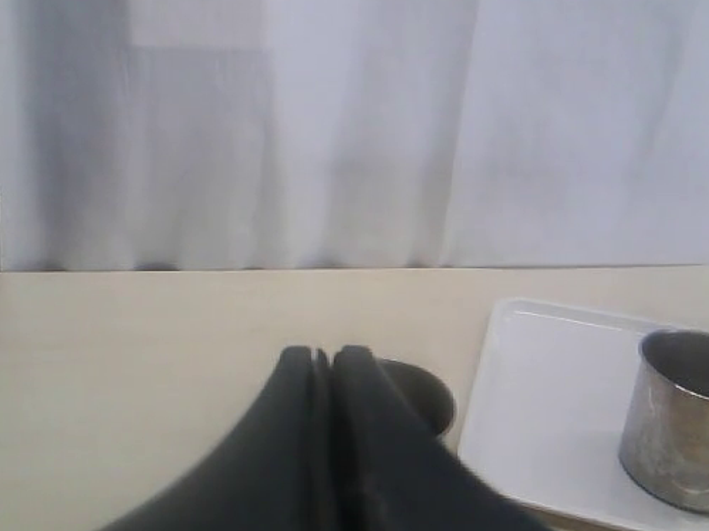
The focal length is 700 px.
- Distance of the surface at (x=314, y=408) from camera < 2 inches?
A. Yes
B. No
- B.
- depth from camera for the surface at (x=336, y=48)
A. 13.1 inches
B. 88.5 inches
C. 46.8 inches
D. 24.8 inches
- D.
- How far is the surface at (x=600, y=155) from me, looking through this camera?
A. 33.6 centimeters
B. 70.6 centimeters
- B.
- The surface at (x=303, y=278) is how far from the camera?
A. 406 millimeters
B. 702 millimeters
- B.
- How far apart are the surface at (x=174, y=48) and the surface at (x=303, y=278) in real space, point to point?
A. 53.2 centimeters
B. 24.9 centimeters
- B.
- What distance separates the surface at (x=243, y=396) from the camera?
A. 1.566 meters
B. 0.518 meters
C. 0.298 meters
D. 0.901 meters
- B.
